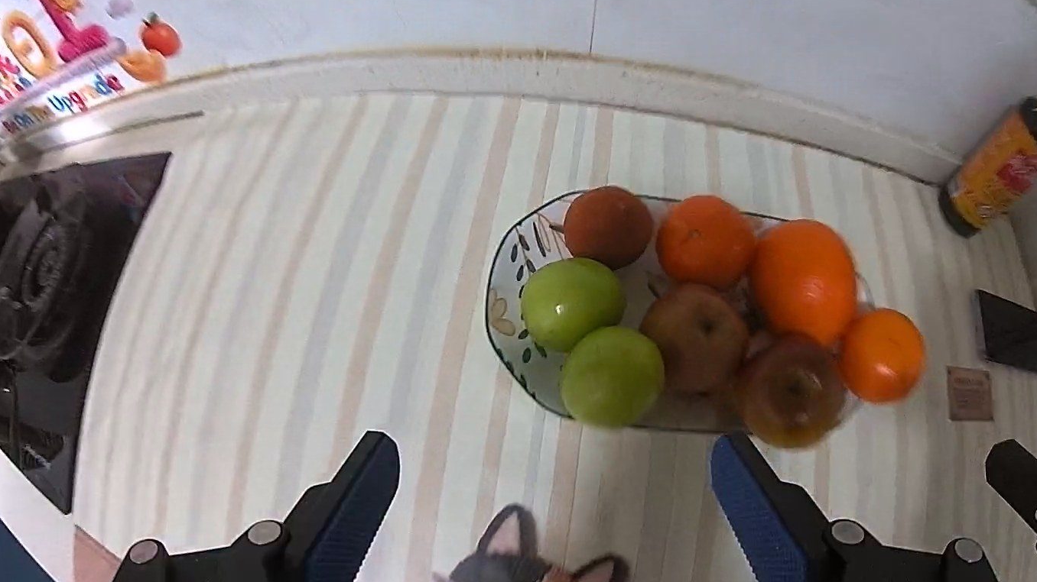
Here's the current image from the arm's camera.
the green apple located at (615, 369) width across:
49mm
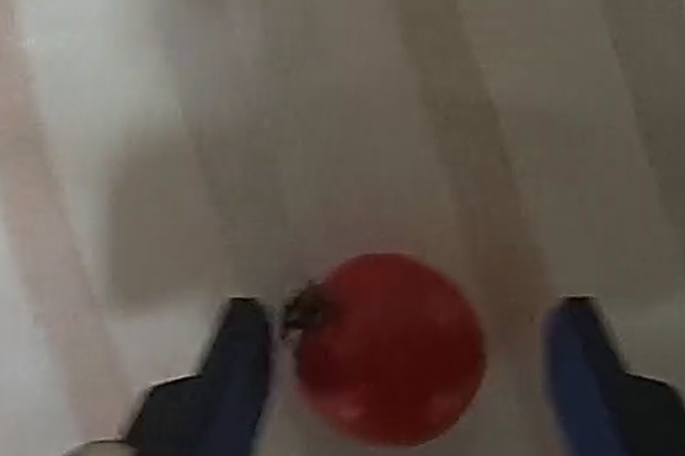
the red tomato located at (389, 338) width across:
33mm
